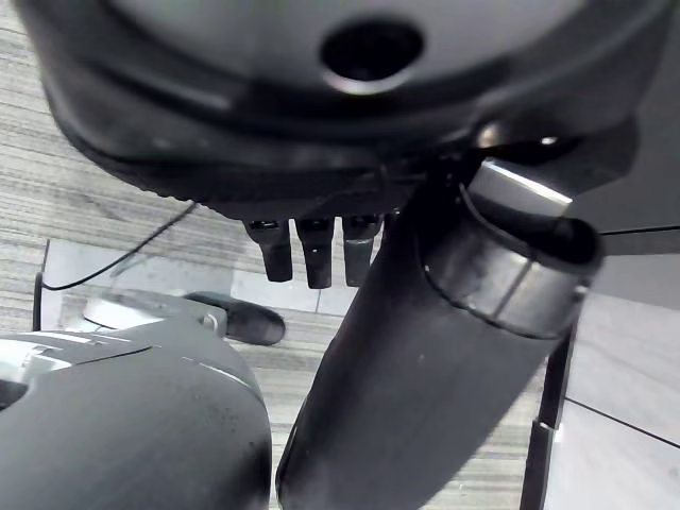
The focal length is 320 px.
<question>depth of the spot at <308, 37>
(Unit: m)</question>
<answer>About 0.044 m.</answer>
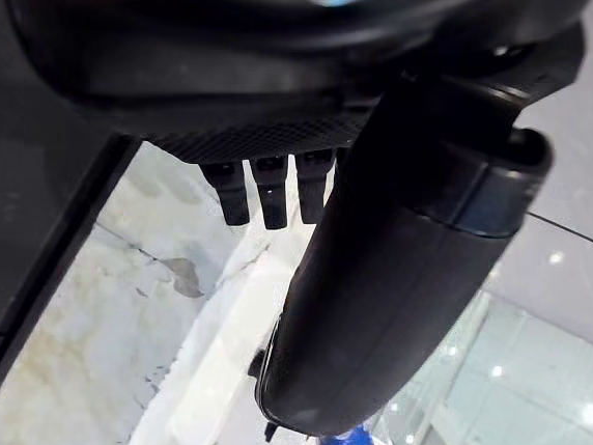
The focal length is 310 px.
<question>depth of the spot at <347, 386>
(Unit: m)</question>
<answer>About 0.071 m.</answer>
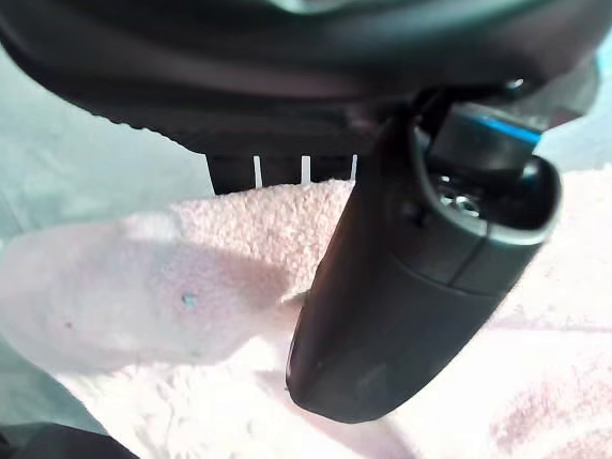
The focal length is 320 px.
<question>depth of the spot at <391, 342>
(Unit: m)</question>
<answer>About 0.070 m.</answer>
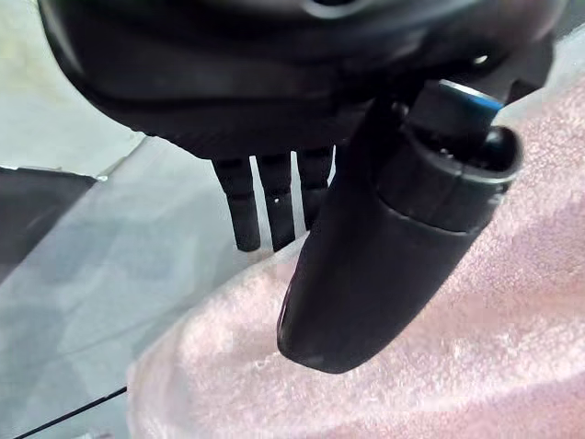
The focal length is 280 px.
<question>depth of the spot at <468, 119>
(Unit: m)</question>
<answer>About 0.044 m.</answer>
